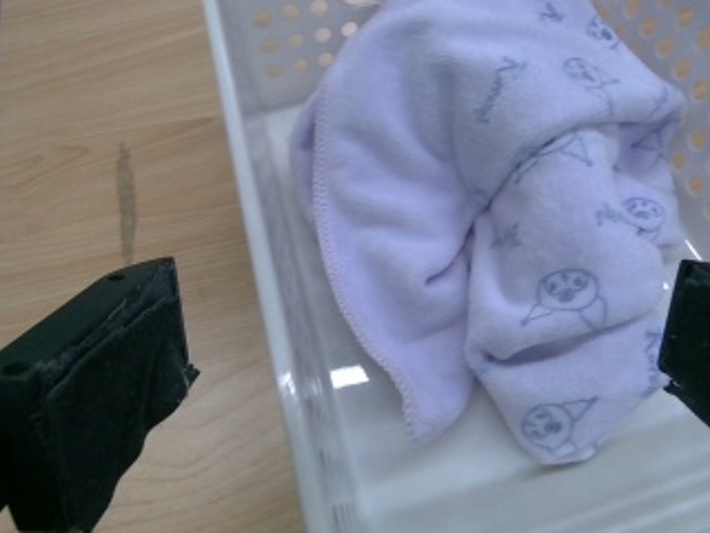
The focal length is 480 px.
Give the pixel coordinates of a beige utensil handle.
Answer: not in frame
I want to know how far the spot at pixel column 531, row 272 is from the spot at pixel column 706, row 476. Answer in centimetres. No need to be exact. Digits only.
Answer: 11
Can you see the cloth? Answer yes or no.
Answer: yes
